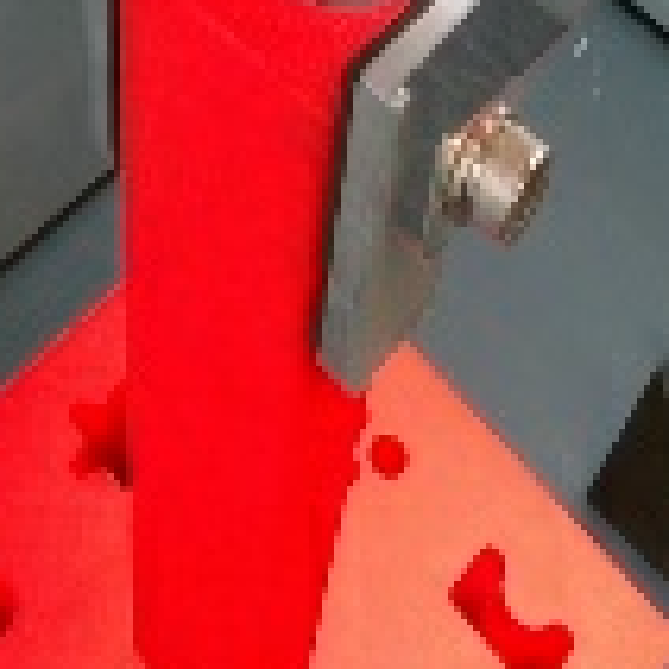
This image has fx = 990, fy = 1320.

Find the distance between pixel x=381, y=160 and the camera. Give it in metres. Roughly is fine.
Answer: 0.11 metres.
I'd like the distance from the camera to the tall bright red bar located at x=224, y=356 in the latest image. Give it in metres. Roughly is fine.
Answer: 0.16 metres.
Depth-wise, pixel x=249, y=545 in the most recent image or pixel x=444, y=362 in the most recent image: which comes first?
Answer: Pixel x=249, y=545 in the most recent image.
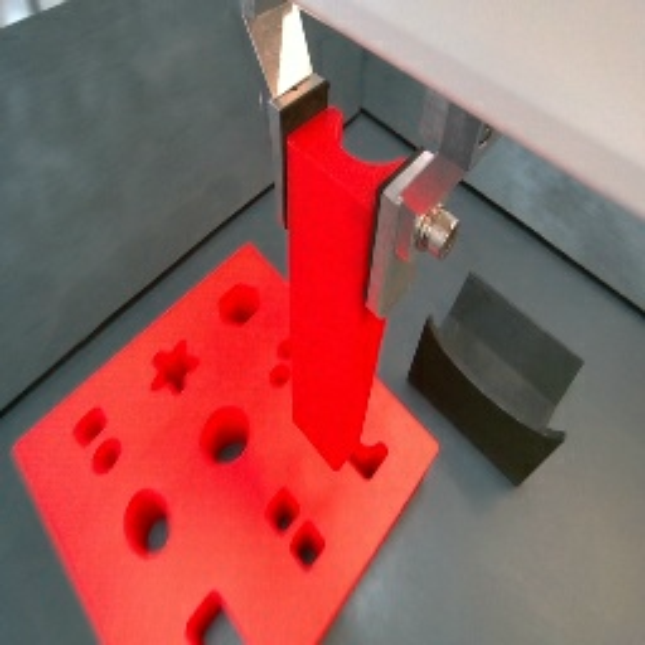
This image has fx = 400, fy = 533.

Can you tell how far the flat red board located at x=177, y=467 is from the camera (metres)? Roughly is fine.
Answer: 0.28 metres.
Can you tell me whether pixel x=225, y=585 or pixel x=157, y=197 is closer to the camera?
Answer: Pixel x=225, y=585.
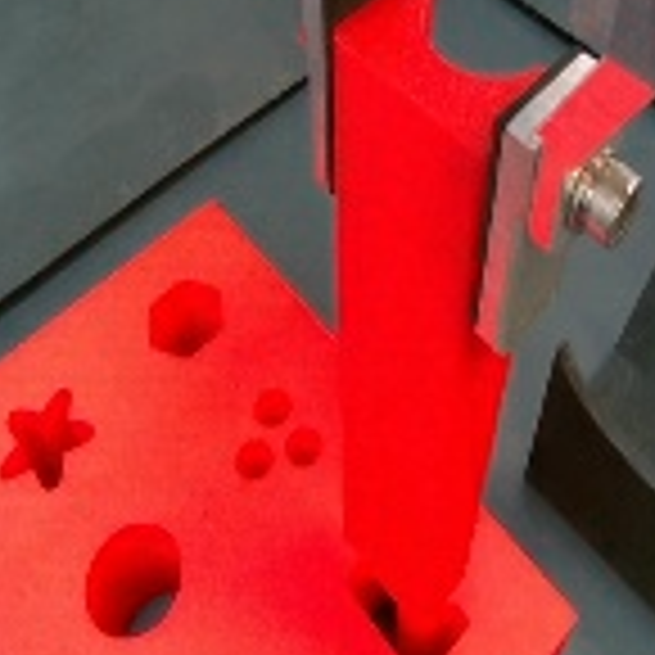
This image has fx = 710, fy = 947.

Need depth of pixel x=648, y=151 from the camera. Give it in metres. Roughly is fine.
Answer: 0.44 metres.
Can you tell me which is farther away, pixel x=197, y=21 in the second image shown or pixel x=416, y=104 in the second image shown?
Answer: Pixel x=416, y=104 in the second image shown.
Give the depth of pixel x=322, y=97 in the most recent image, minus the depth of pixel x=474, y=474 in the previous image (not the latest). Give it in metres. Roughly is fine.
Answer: -0.20 metres.
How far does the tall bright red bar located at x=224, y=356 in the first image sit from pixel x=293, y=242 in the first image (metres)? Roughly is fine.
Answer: 0.03 metres.
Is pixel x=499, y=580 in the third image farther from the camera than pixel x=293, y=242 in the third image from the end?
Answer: Yes.
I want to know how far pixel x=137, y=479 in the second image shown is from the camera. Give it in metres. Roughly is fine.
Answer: 0.28 metres.
